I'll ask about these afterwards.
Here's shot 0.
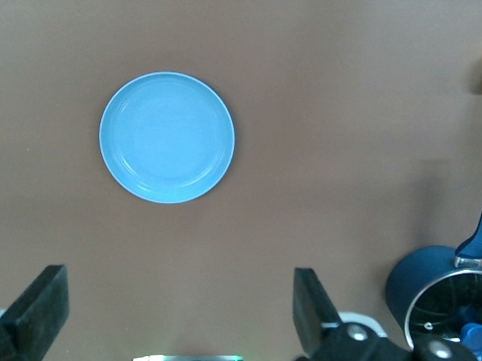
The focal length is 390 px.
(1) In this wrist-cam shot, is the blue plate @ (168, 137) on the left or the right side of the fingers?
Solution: left
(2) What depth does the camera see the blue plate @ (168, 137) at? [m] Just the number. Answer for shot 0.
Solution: 0.583
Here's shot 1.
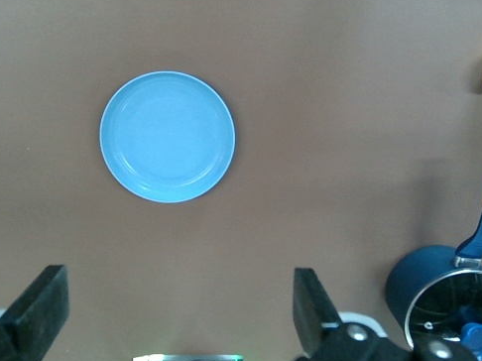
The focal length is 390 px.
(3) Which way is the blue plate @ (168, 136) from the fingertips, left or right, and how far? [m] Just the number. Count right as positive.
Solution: -0.048
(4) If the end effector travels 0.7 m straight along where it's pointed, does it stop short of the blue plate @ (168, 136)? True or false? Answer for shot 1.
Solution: False
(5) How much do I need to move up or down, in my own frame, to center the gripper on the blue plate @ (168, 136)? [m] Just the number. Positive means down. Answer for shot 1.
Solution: -0.013
